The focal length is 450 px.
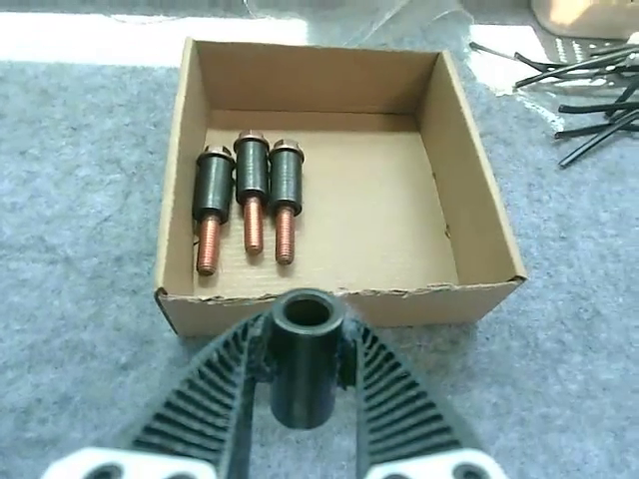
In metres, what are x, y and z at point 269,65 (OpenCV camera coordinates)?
(-0.036, -0.102, 0.262)

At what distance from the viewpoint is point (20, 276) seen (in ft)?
0.704

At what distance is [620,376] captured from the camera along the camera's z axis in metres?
0.229

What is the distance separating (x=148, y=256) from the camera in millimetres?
229

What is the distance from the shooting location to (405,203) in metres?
0.267

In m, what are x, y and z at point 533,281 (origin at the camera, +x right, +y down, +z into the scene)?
(0.113, 0.023, 0.252)

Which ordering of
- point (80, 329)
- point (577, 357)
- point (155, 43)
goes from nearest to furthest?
point (80, 329) → point (577, 357) → point (155, 43)

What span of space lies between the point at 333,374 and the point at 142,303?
133mm

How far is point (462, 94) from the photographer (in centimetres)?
24.6

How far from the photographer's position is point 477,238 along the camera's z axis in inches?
8.80

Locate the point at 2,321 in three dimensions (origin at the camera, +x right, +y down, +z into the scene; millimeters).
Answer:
(-148, 37, 203)

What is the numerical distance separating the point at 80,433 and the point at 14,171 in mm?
149

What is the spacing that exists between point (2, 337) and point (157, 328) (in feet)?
0.214

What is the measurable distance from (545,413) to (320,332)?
0.160 meters

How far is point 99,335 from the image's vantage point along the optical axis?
8.09 inches

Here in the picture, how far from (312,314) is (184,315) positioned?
0.085m

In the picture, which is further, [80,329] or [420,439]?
[80,329]

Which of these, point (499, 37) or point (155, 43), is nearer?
point (155, 43)

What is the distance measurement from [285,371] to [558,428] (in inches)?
6.38

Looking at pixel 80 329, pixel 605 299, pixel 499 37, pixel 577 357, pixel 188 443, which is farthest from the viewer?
pixel 499 37

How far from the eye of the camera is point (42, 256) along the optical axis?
221 millimetres

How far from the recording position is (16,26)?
30.6 cm

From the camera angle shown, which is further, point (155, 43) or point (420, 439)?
point (155, 43)
